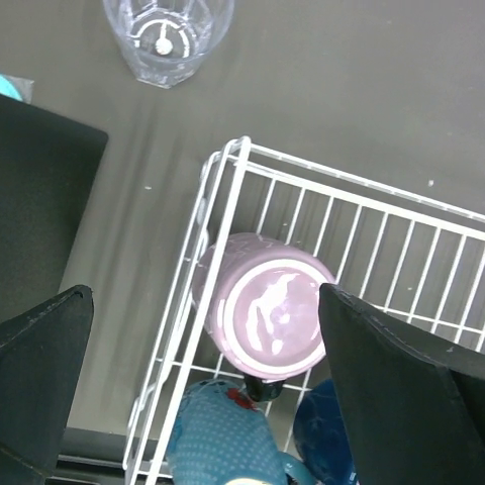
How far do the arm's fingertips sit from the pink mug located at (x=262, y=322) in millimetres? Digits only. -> 99
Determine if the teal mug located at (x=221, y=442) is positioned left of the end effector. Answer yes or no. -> No.
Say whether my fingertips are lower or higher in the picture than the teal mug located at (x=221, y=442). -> Higher.
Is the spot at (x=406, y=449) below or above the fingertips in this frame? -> Below.
